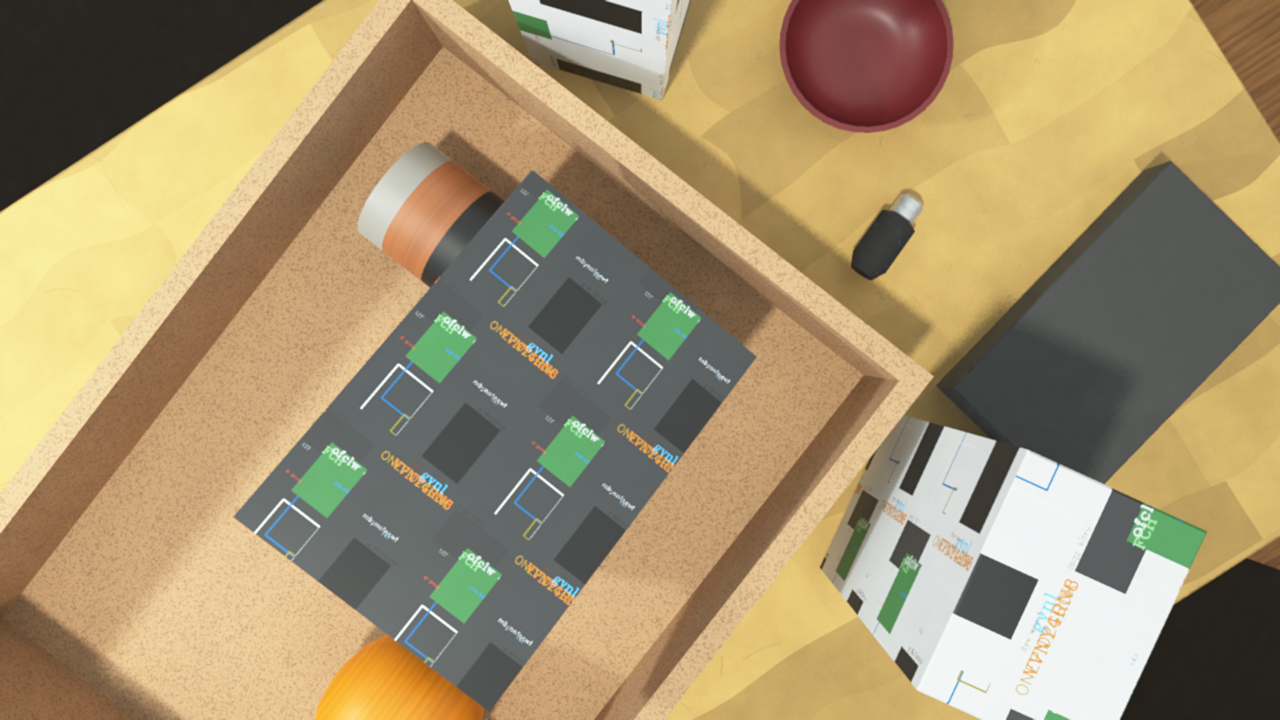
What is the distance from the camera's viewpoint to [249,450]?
52.1cm

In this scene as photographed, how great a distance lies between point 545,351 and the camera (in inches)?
16.56

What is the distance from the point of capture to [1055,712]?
13.39 inches

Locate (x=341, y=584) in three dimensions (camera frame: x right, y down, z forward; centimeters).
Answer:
(-11.8, 8.9, 39.4)

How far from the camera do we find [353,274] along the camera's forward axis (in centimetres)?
52.0

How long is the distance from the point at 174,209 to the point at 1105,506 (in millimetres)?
461

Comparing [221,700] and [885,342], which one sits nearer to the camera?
[885,342]

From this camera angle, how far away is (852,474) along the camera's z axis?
1.475 feet

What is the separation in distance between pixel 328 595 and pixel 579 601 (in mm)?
132

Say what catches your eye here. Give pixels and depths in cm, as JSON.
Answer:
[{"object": "bowl", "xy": [866, 59], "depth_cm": 51.7}, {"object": "plug", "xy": [886, 237], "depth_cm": 50.2}]

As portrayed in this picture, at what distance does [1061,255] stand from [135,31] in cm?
96.4

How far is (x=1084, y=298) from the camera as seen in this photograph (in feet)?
1.623

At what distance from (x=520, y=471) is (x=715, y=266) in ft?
0.552

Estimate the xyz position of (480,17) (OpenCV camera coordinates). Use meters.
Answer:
(-0.083, -0.179, 0.520)

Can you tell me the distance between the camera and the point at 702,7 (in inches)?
20.48

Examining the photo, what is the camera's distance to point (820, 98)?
20.22 inches

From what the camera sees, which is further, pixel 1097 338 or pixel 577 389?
pixel 1097 338

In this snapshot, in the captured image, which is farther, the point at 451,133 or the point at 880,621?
the point at 451,133
